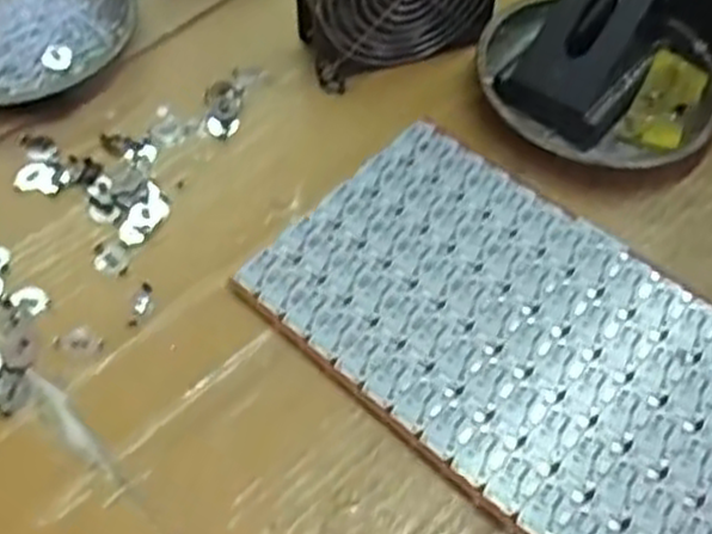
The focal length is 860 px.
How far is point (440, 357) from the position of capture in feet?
1.371

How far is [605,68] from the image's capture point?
20.94 inches

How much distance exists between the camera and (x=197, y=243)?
0.464 meters

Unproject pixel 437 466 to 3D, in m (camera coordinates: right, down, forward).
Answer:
(0.037, 0.090, 0.391)

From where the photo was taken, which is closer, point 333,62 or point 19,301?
point 19,301

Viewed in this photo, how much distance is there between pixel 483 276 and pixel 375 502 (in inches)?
5.02

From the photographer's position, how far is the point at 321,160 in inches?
20.36

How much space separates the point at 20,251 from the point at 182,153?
10.5cm

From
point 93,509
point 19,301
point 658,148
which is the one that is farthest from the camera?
point 658,148

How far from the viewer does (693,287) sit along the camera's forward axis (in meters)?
0.452

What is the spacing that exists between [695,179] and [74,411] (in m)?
0.353

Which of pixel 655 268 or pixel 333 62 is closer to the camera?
pixel 655 268

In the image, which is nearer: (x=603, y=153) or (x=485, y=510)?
(x=485, y=510)

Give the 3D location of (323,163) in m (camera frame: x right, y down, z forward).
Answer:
(-0.020, -0.063, 0.515)

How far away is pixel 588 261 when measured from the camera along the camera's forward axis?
446mm

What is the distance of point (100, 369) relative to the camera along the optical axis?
41.7 cm

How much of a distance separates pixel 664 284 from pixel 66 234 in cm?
31.4

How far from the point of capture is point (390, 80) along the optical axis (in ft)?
1.747

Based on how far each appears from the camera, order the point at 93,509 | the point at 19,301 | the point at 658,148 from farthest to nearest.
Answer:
the point at 658,148 > the point at 19,301 > the point at 93,509

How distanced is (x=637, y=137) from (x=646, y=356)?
0.148 m

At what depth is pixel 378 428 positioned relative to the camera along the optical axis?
40.0 centimetres

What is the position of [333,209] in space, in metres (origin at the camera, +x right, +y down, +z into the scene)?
(-0.012, -0.031, 0.466)

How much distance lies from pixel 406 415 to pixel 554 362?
0.077 meters
